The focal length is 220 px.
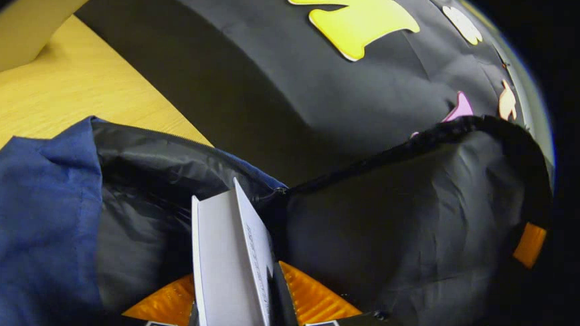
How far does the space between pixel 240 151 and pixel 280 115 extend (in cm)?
11.0

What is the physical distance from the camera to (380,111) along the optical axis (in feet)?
1.279

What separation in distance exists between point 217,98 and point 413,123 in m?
0.404

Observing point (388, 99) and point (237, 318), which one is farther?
point (388, 99)

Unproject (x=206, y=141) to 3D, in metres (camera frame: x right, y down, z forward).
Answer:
(-0.159, -0.051, 0.384)

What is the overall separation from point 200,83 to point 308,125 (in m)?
0.215

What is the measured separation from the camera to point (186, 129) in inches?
13.92

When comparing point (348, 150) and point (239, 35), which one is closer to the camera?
point (239, 35)

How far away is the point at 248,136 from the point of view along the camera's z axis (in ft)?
1.267

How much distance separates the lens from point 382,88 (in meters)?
0.380

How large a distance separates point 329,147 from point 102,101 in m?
0.388

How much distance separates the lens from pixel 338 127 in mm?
391

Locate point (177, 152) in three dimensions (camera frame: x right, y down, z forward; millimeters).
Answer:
(-81, -10, 138)

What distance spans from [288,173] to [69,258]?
1.274 ft

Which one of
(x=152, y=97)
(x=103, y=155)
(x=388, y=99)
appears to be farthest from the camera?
(x=388, y=99)

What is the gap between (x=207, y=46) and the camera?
30.6cm

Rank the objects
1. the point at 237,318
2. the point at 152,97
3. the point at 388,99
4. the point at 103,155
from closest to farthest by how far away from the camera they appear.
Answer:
the point at 237,318 → the point at 103,155 → the point at 152,97 → the point at 388,99

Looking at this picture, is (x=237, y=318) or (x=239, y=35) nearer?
(x=237, y=318)

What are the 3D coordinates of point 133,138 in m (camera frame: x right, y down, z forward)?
(-0.108, -0.023, 0.119)

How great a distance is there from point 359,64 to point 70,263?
1.643ft

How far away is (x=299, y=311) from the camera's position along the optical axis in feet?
0.262

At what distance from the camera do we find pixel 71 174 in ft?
0.264

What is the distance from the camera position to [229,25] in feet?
0.973
